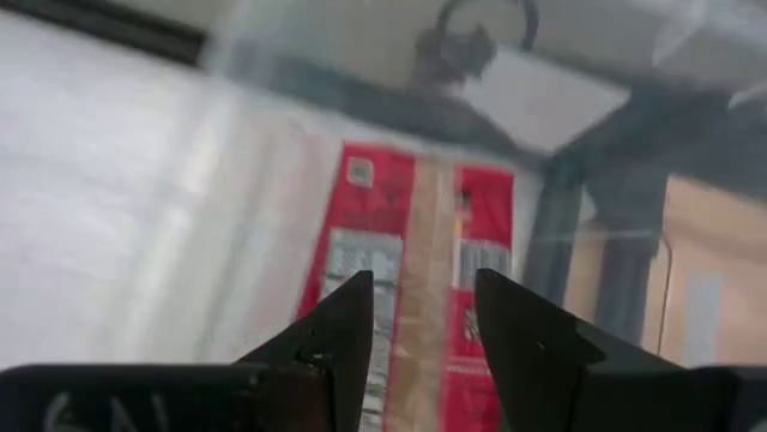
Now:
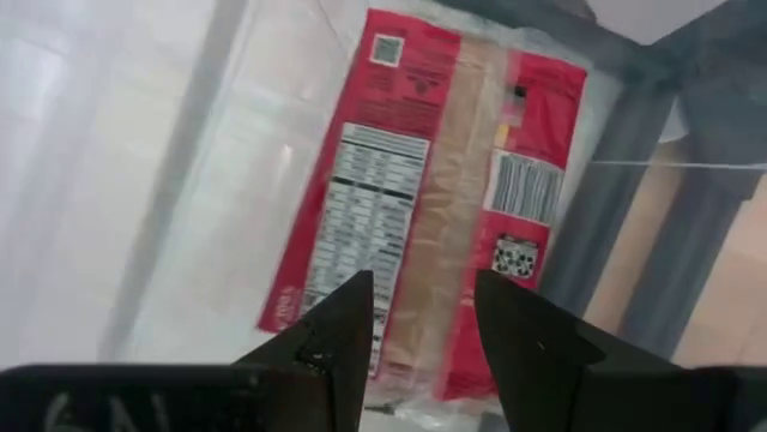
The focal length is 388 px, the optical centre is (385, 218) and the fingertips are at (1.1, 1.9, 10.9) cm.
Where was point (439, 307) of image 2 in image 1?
[427, 377]
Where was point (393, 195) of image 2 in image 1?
[378, 284]
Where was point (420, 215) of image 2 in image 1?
[402, 298]
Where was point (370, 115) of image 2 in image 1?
[353, 222]
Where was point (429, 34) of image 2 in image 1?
[392, 158]
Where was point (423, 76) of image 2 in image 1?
[391, 189]
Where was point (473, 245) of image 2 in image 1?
[449, 318]
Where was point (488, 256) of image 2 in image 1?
[461, 326]
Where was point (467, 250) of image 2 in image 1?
[444, 323]
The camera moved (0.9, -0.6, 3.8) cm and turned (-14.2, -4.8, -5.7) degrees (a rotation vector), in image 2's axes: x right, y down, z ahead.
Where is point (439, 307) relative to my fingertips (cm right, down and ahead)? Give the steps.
In image 1: (427, 377)
Lens distortion: small
Corrected for the turn = (427, 377) rotated by (14.2, 4.8, 5.7) degrees = (446, 279)
Parallax in y = 279 − 307 = -28 px
Pixels from centre = 279 − 218 = 61 px
Depth = (focal length × move down − pixels from centre × move ahead) / parallax = (388 × (-0.6) − 61 × 3.8) / (-28) = (-232.8 − 231.8) / (-28) = -464.6 / (-28) = 16.6 cm
Right of the camera = (x − centre x) × depth / focal length = (439 − 385) × 16.6 / 388 = 2.3 cm
Down from the camera = (y − centre y) × depth / focal length = (307 − 218) × 16.6 / 388 = 3.8 cm
From the fingertips = (right, down, depth) − fingertips = (2.3, 3.8, 16.6) − (1.1, 1.9, 10.9) = (1.2, 1.9, 5.7) cm
Is that point where the fingertips would close? no
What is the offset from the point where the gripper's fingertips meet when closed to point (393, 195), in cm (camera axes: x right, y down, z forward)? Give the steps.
In image 1: (378, 284)
Lens distortion: small
Corrected for the turn = (378, 284) rotated by (14.2, 4.8, 5.7) degrees = (409, 188)
Parallax in x = 409 − 393 = 16 px
Pixels from centre = 409 − 385 = 24 px
Depth = (focal length × move right − pixels from centre × move ahead) / parallax = (388 × 0.9 − 24 × 3.8) / 16 = (349.2 − 91.2) / 16 = 258 / 16 = 16.1 cm
Right of the camera = (x − centre x) × depth / focal length = (393 − 385) × 16.1 / 388 = 0.3 cm
Down from the camera = (y − centre y) × depth / focal length = (195 − 218) × 16.1 / 388 = -1.0 cm
From the fingertips = (right, down, depth) − fingertips = (0.3, -1.0, 16.1) − (1.1, 1.9, 10.9) = (-0.8, -2.9, 5.2) cm
Is that point where the fingertips would close? no
